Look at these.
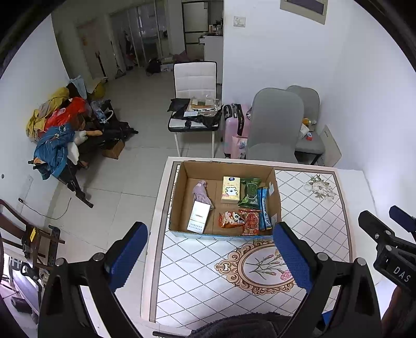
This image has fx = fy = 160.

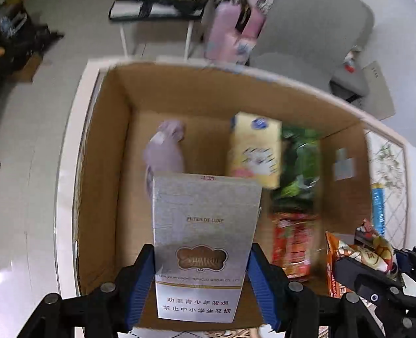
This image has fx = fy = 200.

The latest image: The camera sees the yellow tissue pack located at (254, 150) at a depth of 24.6cm.
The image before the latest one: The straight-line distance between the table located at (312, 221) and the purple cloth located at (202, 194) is 46.1cm.
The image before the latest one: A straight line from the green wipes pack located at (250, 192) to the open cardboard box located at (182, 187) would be 24.6cm long.
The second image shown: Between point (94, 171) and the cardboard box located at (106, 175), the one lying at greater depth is the cardboard box located at (106, 175).
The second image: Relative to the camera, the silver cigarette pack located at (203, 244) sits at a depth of 10.5cm.
